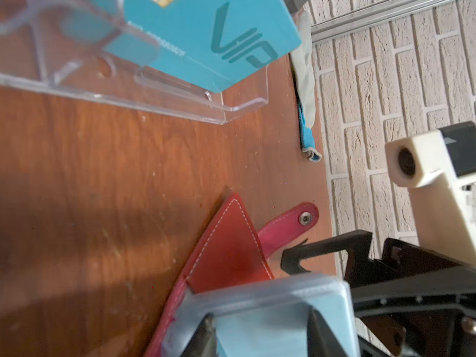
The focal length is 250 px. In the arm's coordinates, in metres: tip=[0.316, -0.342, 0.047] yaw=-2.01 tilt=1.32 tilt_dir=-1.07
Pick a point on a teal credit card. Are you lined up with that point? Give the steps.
Teal credit card: at (203, 0)
Where the gripper would land, going straight down: (262, 324)
Gap right in the image ≈ -0.060 m
Gap up in the image ≈ 0.087 m
Image right, in the arm's axes = (cos(yaw), sin(yaw)) = (cos(-2.01), sin(-2.01)) = (-0.425, -0.905)
Image up, in the arm's axes = (-sin(yaw), cos(yaw)) = (0.905, -0.425)
Move = gap right * image right + gap up * image up = -0.060 * (-0.425, -0.905) + 0.087 * (0.905, -0.425) = (0.104, 0.017) m
Target = tip + move = (0.316, -0.342) + (0.104, 0.017) = (0.420, -0.325) m
Length of the move = sqrt(0.104^2 + 0.017^2) = 0.105 m
Lined up (within 0.02 m)? 0.105 >= 0.02, so no
